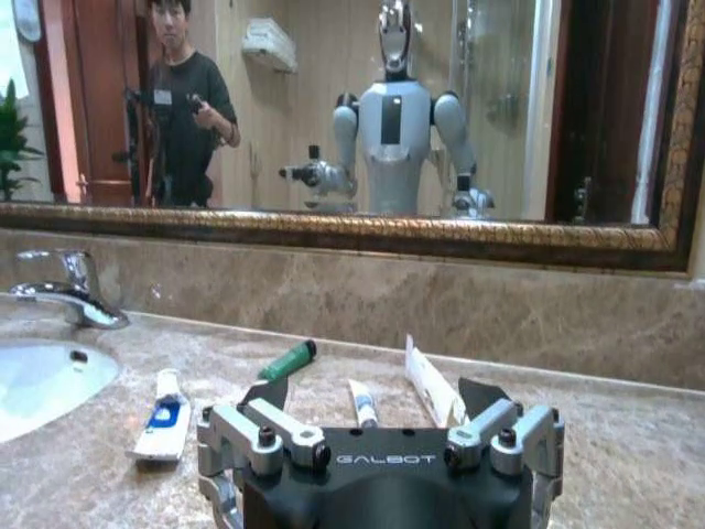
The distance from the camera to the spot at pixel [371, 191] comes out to 4.6 feet.
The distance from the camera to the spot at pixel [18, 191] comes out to 4.0 feet.
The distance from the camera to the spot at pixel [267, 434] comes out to 0.4 feet.
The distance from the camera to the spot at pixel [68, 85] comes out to 7.6 feet.
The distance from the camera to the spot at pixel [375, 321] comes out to 2.1 feet.
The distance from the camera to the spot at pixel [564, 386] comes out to 1.7 feet.
